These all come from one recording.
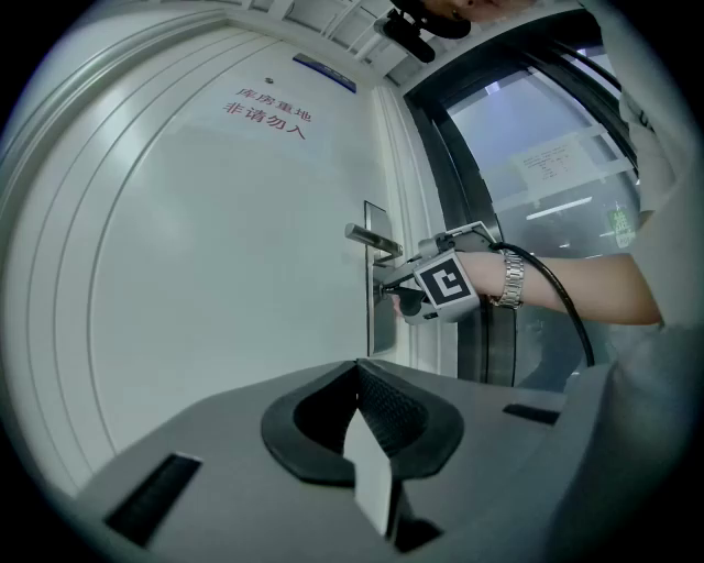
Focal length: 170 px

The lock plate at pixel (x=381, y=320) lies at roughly 32.1 cm from the camera.
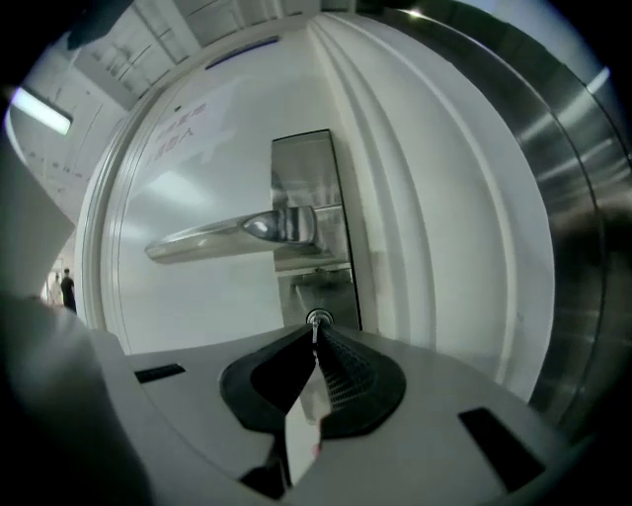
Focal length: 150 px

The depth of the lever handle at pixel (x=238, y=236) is 7.1 cm.
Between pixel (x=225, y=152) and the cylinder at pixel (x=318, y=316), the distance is 23.0 cm.
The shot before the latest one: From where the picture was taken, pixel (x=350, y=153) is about 36.4 cm away.
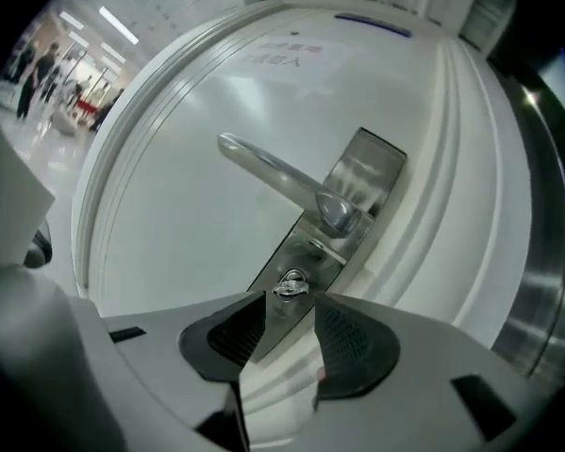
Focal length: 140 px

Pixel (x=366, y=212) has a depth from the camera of 13.0 cm.
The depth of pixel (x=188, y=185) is 19.8 cm.
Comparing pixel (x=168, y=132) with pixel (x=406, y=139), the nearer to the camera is pixel (x=406, y=139).
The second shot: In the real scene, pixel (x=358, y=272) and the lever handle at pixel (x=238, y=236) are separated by 9.7 cm, point to point.
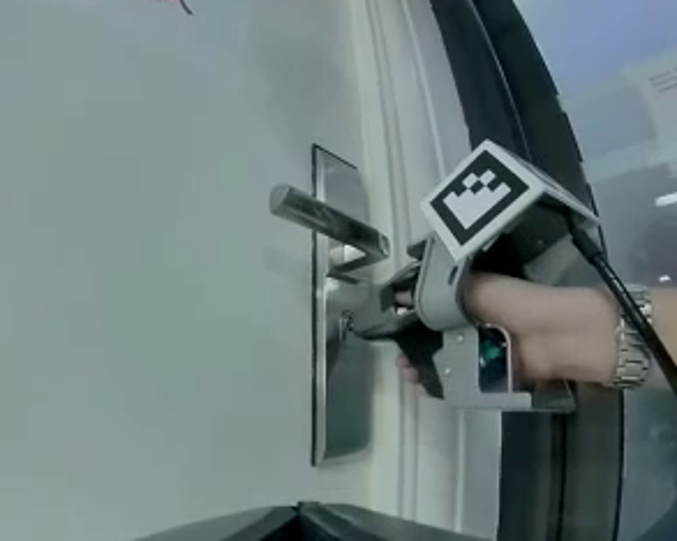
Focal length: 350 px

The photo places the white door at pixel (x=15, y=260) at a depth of 16.4 cm.
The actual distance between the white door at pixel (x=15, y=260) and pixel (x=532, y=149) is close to 85.8 cm.
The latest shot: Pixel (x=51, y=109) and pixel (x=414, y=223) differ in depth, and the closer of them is pixel (x=51, y=109).
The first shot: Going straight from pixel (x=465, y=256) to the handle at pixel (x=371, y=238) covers 13.9 cm.
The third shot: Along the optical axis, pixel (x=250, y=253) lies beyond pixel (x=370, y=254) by 3.0 cm.
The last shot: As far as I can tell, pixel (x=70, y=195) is 19.9 cm from the camera.
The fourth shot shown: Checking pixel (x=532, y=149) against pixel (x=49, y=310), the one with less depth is pixel (x=49, y=310).
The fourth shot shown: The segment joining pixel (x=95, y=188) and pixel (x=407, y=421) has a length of 34.8 cm.
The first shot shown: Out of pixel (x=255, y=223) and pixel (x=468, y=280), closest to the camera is pixel (x=468, y=280).
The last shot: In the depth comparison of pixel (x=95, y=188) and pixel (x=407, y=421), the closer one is pixel (x=95, y=188).
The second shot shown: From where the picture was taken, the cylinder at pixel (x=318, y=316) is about 11.6 cm away.
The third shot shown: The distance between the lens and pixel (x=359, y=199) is 13.5 cm.
